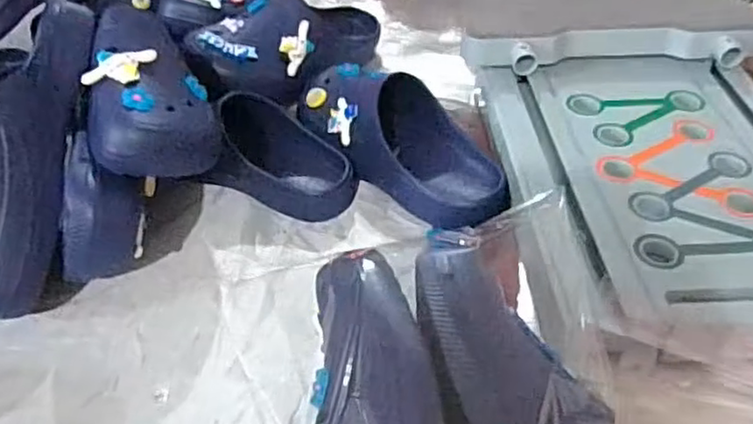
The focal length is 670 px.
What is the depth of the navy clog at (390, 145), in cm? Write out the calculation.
Endpoints: (326, 69), (485, 220)
Physical size: about 23.2 cm
Size in the image = sqrt((485 - 326)^2 + (220 - 69)^2) = 219 px
Distance from the camera = focal length * physical size / size in the image = 670 * 23.2 / 219 = 71.0 cm
